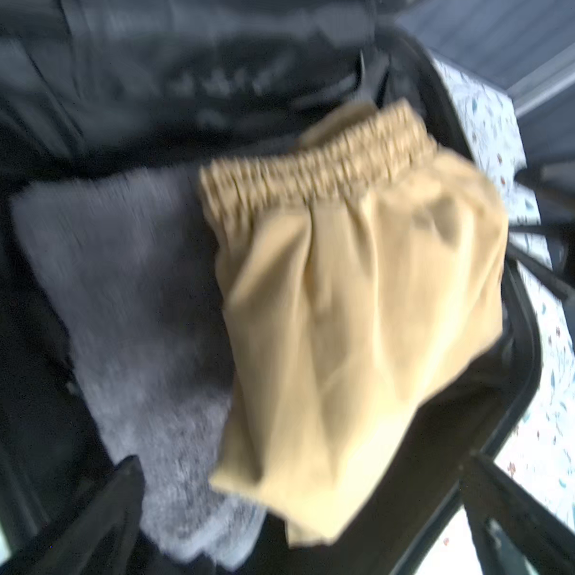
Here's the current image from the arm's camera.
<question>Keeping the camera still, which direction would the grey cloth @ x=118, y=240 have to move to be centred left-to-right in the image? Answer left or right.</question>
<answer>right</answer>
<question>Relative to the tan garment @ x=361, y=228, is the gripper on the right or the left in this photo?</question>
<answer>left</answer>
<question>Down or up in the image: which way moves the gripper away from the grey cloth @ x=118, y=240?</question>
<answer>down</answer>
